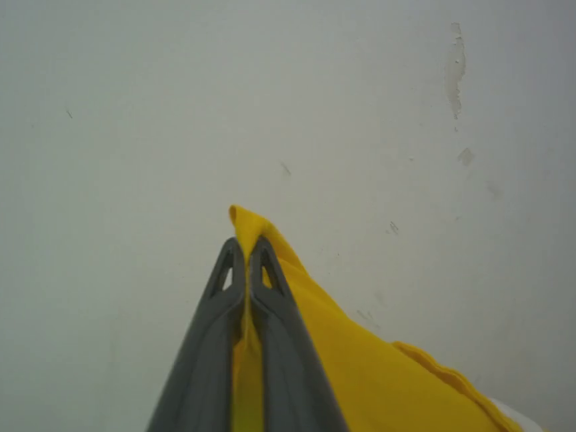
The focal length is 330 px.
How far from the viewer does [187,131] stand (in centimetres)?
28.1

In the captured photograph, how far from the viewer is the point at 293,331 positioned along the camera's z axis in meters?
0.069

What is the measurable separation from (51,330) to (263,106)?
0.283 m

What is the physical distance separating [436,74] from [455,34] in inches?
1.71

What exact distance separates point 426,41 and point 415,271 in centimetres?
22.1

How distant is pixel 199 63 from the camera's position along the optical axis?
0.905 feet

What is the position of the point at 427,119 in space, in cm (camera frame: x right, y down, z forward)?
(13.1, -9.2, 32.0)

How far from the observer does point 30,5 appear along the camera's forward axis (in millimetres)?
243

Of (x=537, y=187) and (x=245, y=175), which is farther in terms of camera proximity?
(x=537, y=187)

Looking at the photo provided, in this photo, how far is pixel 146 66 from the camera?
26.8 cm

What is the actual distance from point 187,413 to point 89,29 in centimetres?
31.8

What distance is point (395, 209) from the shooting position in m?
0.325

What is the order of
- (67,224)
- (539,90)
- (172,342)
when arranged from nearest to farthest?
(67,224) < (172,342) < (539,90)

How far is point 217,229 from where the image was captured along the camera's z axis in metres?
0.298

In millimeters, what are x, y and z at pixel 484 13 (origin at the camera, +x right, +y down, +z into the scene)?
(191, -196, 319)

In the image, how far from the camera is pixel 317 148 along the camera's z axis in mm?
305

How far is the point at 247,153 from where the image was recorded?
293 mm

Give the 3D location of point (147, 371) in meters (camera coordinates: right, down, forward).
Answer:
(-0.133, 0.147, 0.305)

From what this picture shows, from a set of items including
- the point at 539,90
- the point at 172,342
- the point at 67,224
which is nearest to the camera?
the point at 67,224

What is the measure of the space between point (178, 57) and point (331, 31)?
140mm

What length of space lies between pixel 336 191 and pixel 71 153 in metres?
0.239

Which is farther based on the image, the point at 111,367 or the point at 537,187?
the point at 537,187

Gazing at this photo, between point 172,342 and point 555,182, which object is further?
point 555,182
